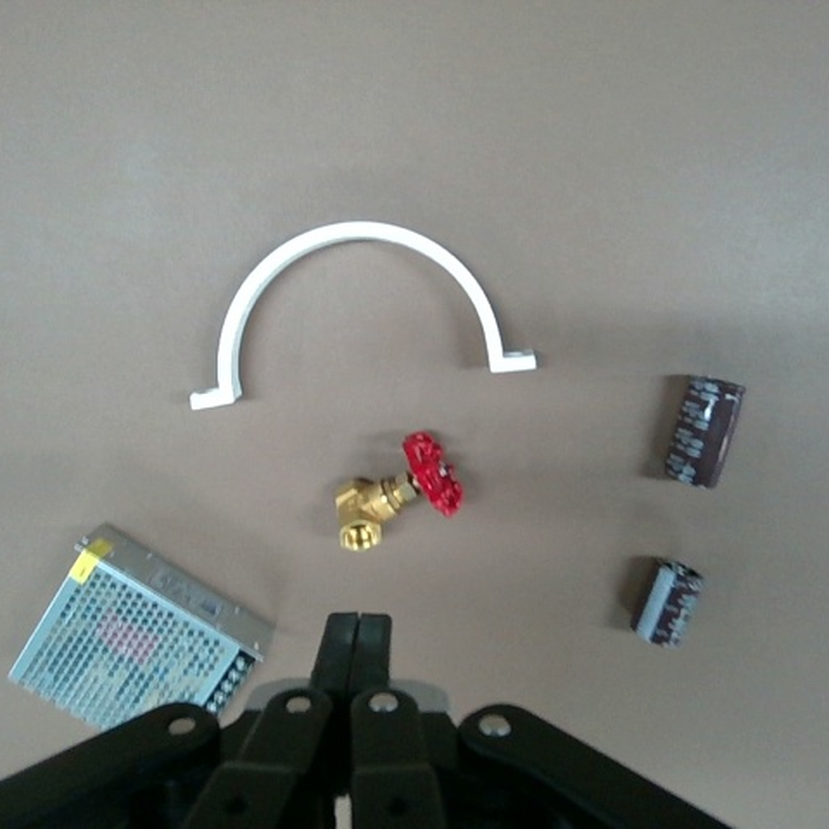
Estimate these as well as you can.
- Is the dark cylindrical capacitor near [676, 588] small enough across to fit a 0.01 m opening?
- no
- depth from camera for the dark maroon capacitor near [707, 415]
- 0.377 m.
- What's the end-to-end length of the dark maroon capacitor near [707, 415]?
- Around 0.060 m long.
- real length of the dark cylindrical capacitor near [676, 588]?
- Roughly 0.051 m at its longest.
